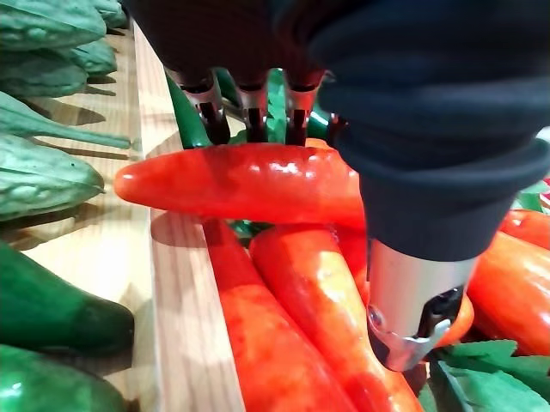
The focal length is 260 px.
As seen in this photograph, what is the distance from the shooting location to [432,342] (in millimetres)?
78

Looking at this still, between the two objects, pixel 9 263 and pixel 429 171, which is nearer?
pixel 429 171

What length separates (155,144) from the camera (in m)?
0.127

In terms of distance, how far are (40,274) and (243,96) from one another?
10.3cm

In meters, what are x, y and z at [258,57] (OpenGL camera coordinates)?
(-0.008, 0.049, -0.082)

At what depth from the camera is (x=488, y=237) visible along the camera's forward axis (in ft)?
0.195

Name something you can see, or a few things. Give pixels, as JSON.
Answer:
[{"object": "carrot", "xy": [248, 182]}]

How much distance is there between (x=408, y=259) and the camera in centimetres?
6.5

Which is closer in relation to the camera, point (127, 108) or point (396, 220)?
point (396, 220)

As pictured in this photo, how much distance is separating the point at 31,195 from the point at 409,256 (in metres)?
0.148

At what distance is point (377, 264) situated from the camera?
72 mm

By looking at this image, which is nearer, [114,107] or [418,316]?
[418,316]

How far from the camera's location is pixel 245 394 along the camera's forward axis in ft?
0.238

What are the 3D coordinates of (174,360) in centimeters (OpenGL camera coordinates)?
(-2.6, -3.5, -6.2)

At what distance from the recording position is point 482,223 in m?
0.056

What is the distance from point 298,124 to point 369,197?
8.8 cm

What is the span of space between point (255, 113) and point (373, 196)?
0.096 m

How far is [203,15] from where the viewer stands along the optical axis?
6.6cm
